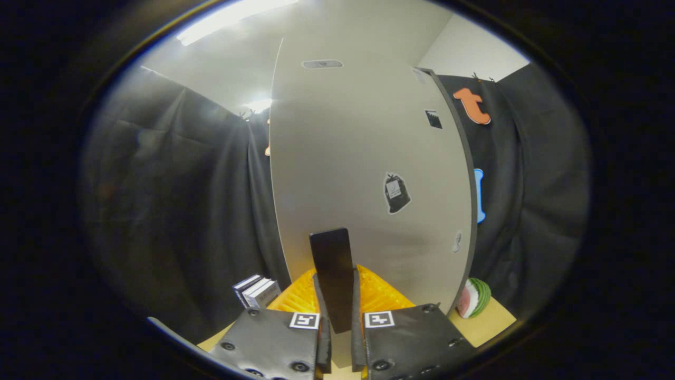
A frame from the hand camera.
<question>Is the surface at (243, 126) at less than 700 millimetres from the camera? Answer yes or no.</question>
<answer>no</answer>
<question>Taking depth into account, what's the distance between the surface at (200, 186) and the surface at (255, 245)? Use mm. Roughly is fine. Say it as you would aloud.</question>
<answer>four hundred thirty-five millimetres</answer>
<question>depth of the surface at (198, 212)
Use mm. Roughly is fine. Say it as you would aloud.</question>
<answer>six hundred seven millimetres</answer>
